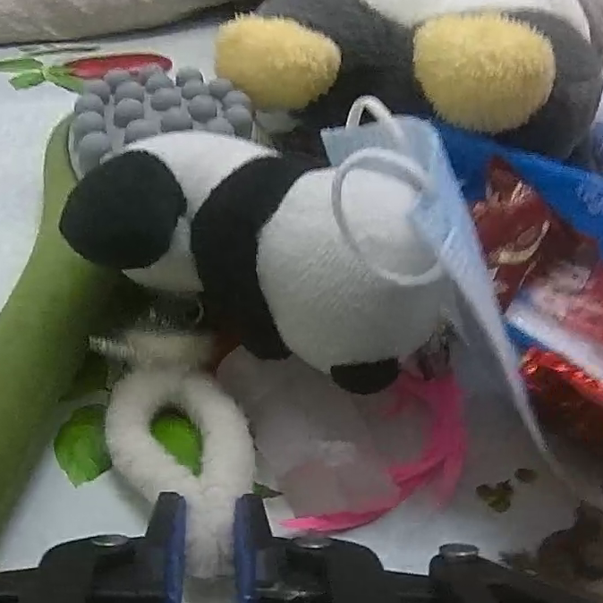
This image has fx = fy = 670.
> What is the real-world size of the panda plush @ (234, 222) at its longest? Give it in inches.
4.0
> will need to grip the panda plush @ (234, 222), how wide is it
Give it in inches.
2.1
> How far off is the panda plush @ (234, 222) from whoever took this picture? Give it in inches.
7.1
